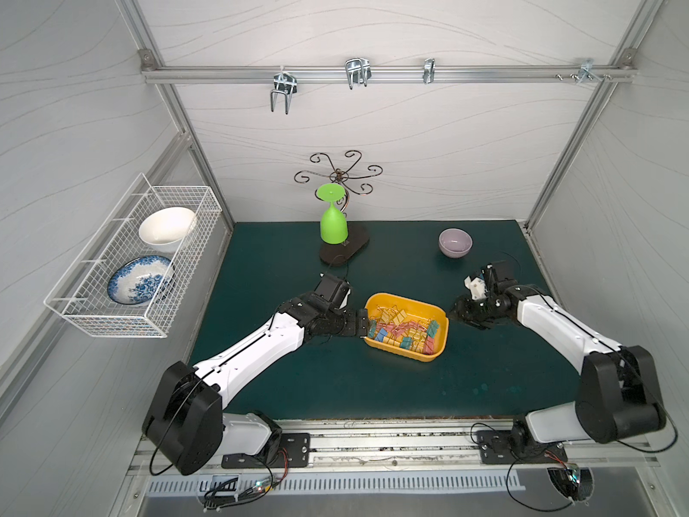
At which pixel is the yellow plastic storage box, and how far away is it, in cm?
(416, 330), 90.6 cm
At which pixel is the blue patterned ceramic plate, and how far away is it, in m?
(145, 278), 0.666 m
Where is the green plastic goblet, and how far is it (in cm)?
(334, 222), 91.4 cm
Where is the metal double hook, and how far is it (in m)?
(285, 84), 0.802 m
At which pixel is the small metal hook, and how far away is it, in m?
(428, 76), 0.800 m
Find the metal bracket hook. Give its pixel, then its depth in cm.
(586, 71), 78.7 cm
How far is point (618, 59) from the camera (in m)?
0.809
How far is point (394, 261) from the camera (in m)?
1.151
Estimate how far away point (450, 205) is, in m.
1.216
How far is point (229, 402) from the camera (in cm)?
45.0
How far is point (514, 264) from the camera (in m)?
0.745
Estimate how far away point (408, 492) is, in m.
0.700
